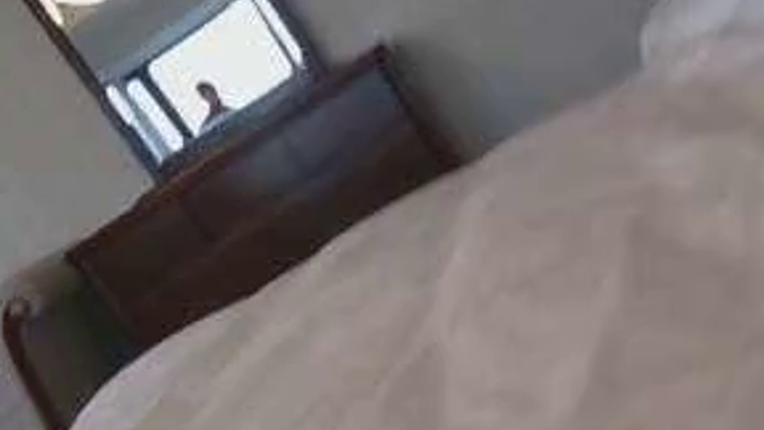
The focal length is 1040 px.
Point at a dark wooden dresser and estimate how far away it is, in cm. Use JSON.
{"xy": [343, 149], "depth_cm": 307.8}
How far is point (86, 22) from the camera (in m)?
3.363
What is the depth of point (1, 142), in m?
3.484
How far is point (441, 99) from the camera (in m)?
3.499
